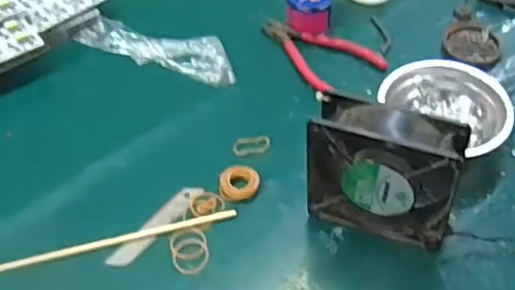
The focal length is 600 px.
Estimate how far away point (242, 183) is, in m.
0.55
